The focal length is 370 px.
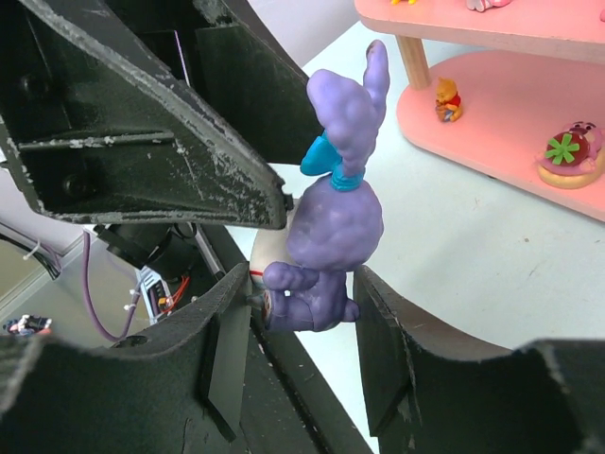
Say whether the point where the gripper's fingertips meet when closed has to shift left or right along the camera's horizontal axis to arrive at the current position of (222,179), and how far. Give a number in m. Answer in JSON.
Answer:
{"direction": "left", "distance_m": 0.019}

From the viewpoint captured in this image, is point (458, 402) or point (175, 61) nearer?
point (458, 402)

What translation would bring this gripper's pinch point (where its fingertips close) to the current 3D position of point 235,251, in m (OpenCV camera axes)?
(-0.104, 0.015, 0.402)

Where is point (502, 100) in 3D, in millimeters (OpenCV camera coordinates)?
(235, -154, 439)

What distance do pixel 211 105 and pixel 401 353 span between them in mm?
120

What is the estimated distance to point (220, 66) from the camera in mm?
138

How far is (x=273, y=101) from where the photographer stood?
13.4 cm

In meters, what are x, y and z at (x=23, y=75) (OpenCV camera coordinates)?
(-0.080, -0.044, 0.103)

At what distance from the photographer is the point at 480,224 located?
1.303ft

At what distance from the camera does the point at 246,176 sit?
8.6 centimetres

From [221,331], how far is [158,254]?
0.457 m

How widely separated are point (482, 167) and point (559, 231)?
0.336ft

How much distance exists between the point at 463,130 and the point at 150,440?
466 mm

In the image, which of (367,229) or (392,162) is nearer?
(367,229)

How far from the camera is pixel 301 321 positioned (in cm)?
12.2

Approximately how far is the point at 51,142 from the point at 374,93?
9.5 cm

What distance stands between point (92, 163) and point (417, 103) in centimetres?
47.1

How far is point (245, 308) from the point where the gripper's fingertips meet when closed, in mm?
33

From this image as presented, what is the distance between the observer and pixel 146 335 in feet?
0.258

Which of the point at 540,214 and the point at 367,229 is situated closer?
the point at 367,229

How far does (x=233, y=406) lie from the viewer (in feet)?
0.350

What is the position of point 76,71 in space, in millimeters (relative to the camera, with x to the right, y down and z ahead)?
(-62, -43, 99)

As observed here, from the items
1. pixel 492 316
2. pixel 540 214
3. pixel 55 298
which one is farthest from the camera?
pixel 55 298

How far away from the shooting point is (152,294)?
571 mm

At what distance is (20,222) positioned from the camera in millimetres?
702

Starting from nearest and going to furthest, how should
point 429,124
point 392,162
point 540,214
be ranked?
1. point 540,214
2. point 429,124
3. point 392,162

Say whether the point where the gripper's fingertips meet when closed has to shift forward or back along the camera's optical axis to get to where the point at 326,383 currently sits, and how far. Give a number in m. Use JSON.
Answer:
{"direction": "forward", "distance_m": 0.231}
